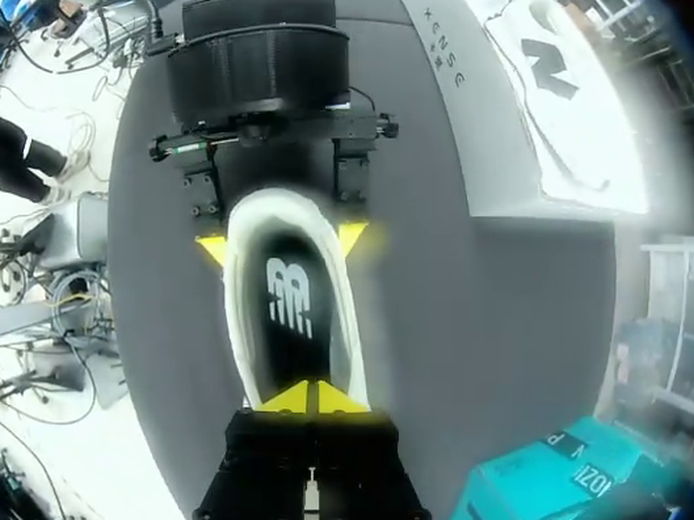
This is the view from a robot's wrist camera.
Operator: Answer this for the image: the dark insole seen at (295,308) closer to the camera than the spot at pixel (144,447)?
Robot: yes
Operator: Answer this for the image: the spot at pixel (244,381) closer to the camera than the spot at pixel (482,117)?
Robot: yes
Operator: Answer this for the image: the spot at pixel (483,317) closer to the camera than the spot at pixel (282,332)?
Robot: no
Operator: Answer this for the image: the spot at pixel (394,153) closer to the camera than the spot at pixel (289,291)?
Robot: no
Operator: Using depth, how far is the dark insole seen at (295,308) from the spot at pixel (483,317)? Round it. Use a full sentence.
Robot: Measured point to point, the dark insole seen at (295,308) and the spot at pixel (483,317) are 7 in apart.
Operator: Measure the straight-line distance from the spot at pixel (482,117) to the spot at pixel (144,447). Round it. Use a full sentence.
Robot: Taking depth into account, the spot at pixel (482,117) and the spot at pixel (144,447) are 65 in apart.
